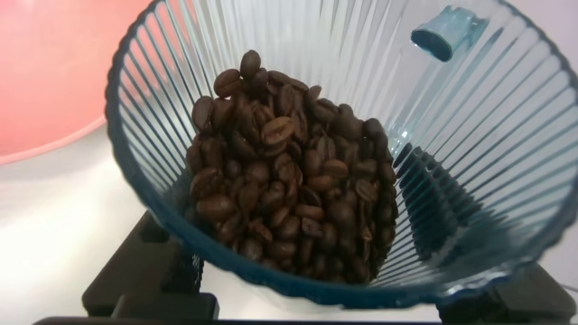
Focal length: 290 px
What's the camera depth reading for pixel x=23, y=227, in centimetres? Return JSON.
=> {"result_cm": 16.7}
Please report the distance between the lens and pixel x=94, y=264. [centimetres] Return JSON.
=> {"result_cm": 19.8}
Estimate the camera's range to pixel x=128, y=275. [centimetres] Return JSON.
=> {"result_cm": 6.8}
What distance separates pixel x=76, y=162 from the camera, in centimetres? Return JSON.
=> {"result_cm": 18.1}
